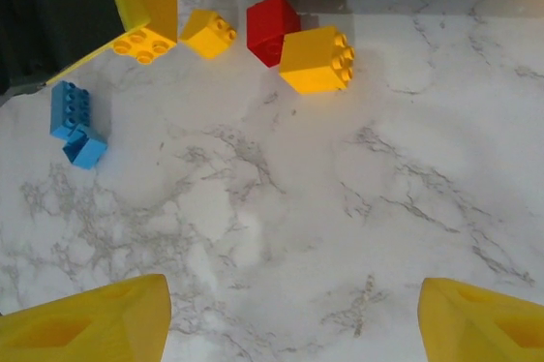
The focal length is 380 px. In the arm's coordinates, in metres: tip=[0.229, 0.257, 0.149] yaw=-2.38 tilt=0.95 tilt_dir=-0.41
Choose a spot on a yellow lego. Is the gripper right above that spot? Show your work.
Yellow lego: at (318, 59)
Going straight down, the gripper lands at: (418, 309)
Error right in the image ≈ -0.036 m
Error up in the image ≈ 0.149 m
Image right, in the arm's axes = (cos(yaw), sin(yaw)) = (cos(-2.38), sin(-2.38)) = (-0.724, -0.690)
Image up, in the arm's axes = (-sin(yaw), cos(yaw)) = (0.690, -0.724)
Move = error right × image right + error up × image up = -0.036 × (-0.724, -0.690) + 0.149 × (0.690, -0.724) = (0.129, -0.083) m
New position = tip + move = (0.229, 0.257) + (0.129, -0.083) = (0.358, 0.174) m
Distance to move = √(0.129² + (-0.083)²) = 0.153 m
Lined up (within 0.02 m)? 0.153 ≥ 0.02, so no
